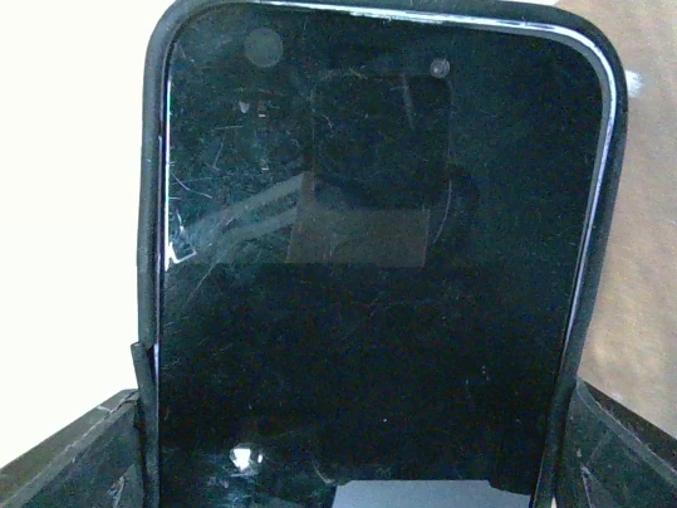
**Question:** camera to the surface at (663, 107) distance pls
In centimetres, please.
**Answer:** 8.7 centimetres

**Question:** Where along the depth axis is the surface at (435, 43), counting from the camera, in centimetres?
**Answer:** 7.6 centimetres

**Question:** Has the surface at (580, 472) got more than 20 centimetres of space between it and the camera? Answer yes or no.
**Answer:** No

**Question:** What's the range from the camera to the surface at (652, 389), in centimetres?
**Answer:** 9.8 centimetres

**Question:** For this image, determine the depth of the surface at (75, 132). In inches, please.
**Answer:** 3.5 inches

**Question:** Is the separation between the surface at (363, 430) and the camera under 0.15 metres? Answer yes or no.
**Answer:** Yes

